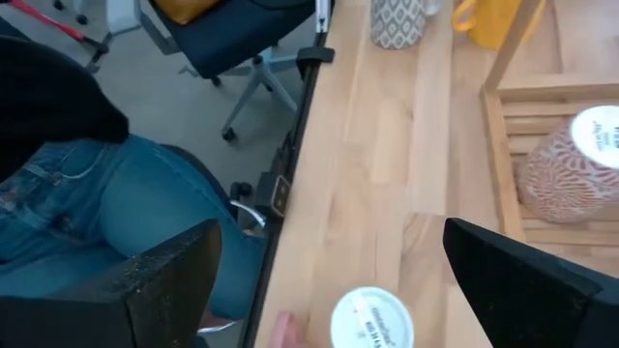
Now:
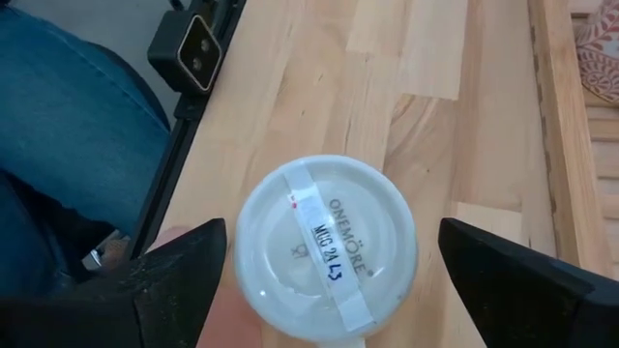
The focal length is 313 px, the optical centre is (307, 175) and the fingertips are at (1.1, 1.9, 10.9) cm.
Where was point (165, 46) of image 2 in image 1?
[264, 198]
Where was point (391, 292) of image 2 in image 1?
out of view
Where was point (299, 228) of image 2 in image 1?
[359, 323]
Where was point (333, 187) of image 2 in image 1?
[374, 303]
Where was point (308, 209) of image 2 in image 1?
[362, 313]
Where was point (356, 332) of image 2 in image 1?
out of view
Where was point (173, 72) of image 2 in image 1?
[267, 210]
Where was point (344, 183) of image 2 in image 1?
[380, 302]
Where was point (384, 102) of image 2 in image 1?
[398, 218]
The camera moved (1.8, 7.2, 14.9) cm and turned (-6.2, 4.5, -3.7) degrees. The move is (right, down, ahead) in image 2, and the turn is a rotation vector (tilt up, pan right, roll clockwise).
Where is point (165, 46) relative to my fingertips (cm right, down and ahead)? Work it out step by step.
In image 1: (264, 198)
Lens distortion: small
Corrected for the turn = (264, 198) rotated by (6.2, -4.5, 3.7) degrees = (238, 161)
Parallax in y = 161 - 46 = 115 px
Pixels from centre = 161 - 175 = -14 px
Depth = (focal length * move down - pixels from centre * move ahead) / parallax = (313 * 7.2 - (-14) * 14.9) / 115 = (2253.6 - (-208.6)) / 115 = 2462.2 / 115 = 21.4 cm
Right of the camera = (x - centre x) * depth / focal length = (165 - 307) * 21.4 / 313 = -9.7 cm
Down from the camera = (y - centre y) * depth / focal length = (46 - 175) * 21.4 / 313 = -8.8 cm
From the fingertips = (right, down, depth) - fingertips = (-9.7, -8.8, 21.4) - (1.1, 1.9, 10.9) = (-10.8, -10.7, 10.5) cm
Is that point where the fingertips would close? no
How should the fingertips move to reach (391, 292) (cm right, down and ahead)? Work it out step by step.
In image 1: out of view, so can't triangulate
Depth by eye ≈ 10.1 cm
Right of the camera = (x - centre x) * depth / focal length = (391 - 307) * 10.1 / 313 = 2.7 cm
Down from the camera = (y - centre y) * depth / focal length = (292 - 175) * 10.1 / 313 = 3.8 cm
From the fingertips = (right, down, depth) - fingertips = (2.7, 3.8, 10.1) - (1.1, 1.9, 10.9) = (1.6, 1.9, -0.8) cm
Is that point where the fingertips would close? maybe
